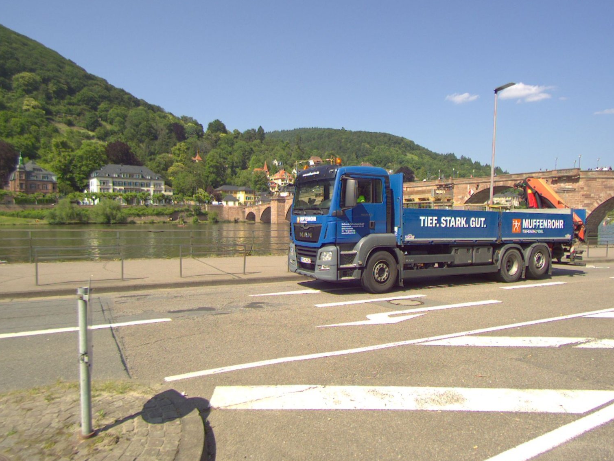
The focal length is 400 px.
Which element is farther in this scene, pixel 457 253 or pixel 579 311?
pixel 457 253

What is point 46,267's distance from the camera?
37.9 ft

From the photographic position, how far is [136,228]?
14315 millimetres

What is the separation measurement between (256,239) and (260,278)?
18.2 feet

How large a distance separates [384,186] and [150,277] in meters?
6.51

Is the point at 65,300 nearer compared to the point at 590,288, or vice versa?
the point at 65,300

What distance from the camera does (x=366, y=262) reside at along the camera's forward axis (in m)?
9.77

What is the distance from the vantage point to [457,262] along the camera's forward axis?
13.9 meters

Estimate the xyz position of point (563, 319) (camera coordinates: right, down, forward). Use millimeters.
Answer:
(4119, 1374, 6664)

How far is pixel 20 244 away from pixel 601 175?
3552 inches

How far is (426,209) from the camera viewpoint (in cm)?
1068

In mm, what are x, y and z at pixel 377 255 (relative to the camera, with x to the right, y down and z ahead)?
(1713, 579, 9930)

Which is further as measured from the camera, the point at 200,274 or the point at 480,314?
the point at 200,274

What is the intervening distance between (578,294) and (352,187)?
18.3 feet

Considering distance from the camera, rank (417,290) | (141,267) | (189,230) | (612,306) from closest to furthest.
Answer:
(612,306) < (417,290) < (141,267) < (189,230)

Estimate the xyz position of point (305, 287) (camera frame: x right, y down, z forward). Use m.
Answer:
(-0.04, 1.36, 9.95)

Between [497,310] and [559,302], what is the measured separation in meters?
1.87

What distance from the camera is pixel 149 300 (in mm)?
8060

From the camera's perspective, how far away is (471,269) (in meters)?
14.4

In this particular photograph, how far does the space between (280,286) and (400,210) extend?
141 inches

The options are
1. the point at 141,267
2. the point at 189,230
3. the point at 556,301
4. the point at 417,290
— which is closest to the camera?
the point at 556,301

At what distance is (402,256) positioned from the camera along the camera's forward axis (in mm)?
10335

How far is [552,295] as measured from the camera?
30.5 feet
